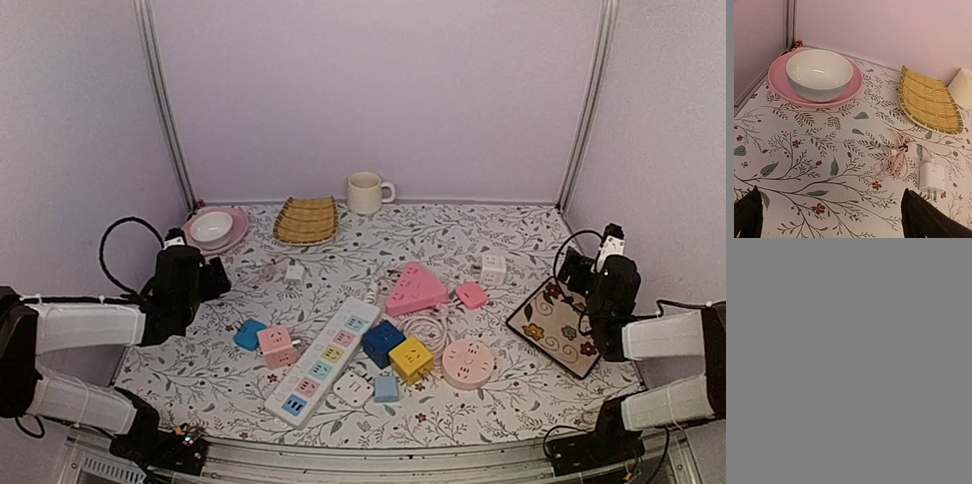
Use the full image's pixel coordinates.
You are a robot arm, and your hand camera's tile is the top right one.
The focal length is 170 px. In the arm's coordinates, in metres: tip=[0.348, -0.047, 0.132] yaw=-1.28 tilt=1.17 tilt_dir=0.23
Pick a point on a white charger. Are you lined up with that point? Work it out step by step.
White charger: pixel (932, 176)
Going straight down, the gripper lands at: (817, 221)
Gap right in the image ≈ 0.170 m
Gap up in the image ≈ 0.051 m
Image right, in the arm's axes = (cos(yaw), sin(yaw)) = (cos(-1.28), sin(-1.28)) = (0.287, -0.958)
Image up, in the arm's axes = (-sin(yaw), cos(yaw)) = (0.958, 0.287)
Move = gap right * image right + gap up * image up = 0.170 * (0.287, -0.958) + 0.051 * (0.958, 0.287) = (0.098, -0.148) m
New position = tip + move = (0.348, -0.047) + (0.098, -0.148) = (0.446, -0.195) m
Distance to move = sqrt(0.098^2 + (-0.148)^2) = 0.178 m
Lined up (within 0.02 m)? 0.178 >= 0.02, so no
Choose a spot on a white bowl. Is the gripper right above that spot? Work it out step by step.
White bowl: pixel (818, 89)
Going straight down, the gripper lands at: (817, 221)
Gap right in the image ≈ -0.012 m
Gap up in the image ≈ 0.170 m
Image right, in the arm's axes = (cos(yaw), sin(yaw)) = (cos(-1.28), sin(-1.28)) = (0.287, -0.958)
Image up, in the arm's axes = (-sin(yaw), cos(yaw)) = (0.958, 0.287)
Move = gap right * image right + gap up * image up = -0.012 * (0.287, -0.958) + 0.170 * (0.958, 0.287) = (0.159, 0.060) m
New position = tip + move = (0.348, -0.047) + (0.159, 0.060) = (0.507, 0.013) m
Distance to move = sqrt(0.159^2 + 0.060^2) = 0.170 m
Lined up (within 0.02 m)? 0.170 >= 0.02, so no
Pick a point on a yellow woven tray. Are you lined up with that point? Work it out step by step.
Yellow woven tray: pixel (928, 101)
Going straight down, the gripper lands at: (817, 221)
Gap right in the image ≈ 0.252 m
Gap up in the image ≈ 0.244 m
Image right, in the arm's axes = (cos(yaw), sin(yaw)) = (cos(-1.28), sin(-1.28)) = (0.287, -0.958)
Image up, in the arm's axes = (-sin(yaw), cos(yaw)) = (0.958, 0.287)
Move = gap right * image right + gap up * image up = 0.252 * (0.287, -0.958) + 0.244 * (0.958, 0.287) = (0.306, -0.171) m
New position = tip + move = (0.348, -0.047) + (0.306, -0.171) = (0.654, -0.218) m
Distance to move = sqrt(0.306^2 + (-0.171)^2) = 0.351 m
Lined up (within 0.02 m)? 0.351 >= 0.02, so no
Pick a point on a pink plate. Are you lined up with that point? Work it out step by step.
Pink plate: pixel (776, 80)
Going straight down, the gripper lands at: (817, 221)
Gap right in the image ≈ -0.098 m
Gap up in the image ≈ 0.244 m
Image right, in the arm's axes = (cos(yaw), sin(yaw)) = (cos(-1.28), sin(-1.28)) = (0.287, -0.958)
Image up, in the arm's axes = (-sin(yaw), cos(yaw)) = (0.958, 0.287)
Move = gap right * image right + gap up * image up = -0.098 * (0.287, -0.958) + 0.244 * (0.958, 0.287) = (0.206, 0.164) m
New position = tip + move = (0.348, -0.047) + (0.206, 0.164) = (0.554, 0.117) m
Distance to move = sqrt(0.206^2 + 0.164^2) = 0.263 m
Lined up (within 0.02 m)? 0.263 >= 0.02, so no
